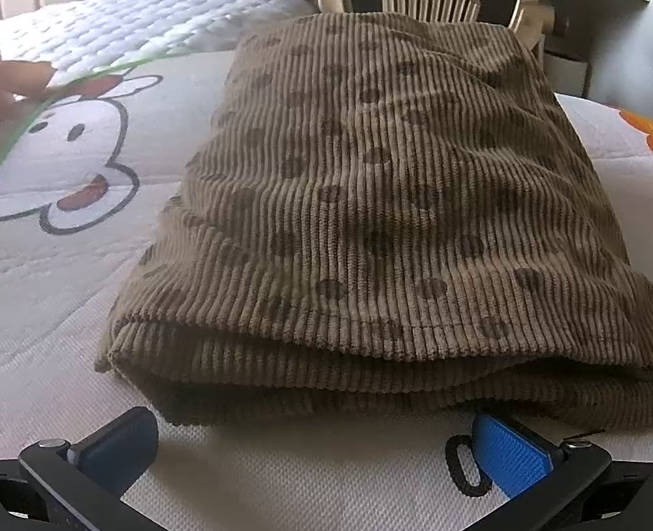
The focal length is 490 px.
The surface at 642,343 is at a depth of 13.8cm.
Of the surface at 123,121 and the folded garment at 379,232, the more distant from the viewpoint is the surface at 123,121.
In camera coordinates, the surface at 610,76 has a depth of 130.7cm.
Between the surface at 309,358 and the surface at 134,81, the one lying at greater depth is the surface at 134,81.
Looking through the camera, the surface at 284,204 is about 14.9cm away.
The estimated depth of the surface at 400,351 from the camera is 12.4cm.
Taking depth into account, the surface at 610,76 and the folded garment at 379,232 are 160.8cm apart.
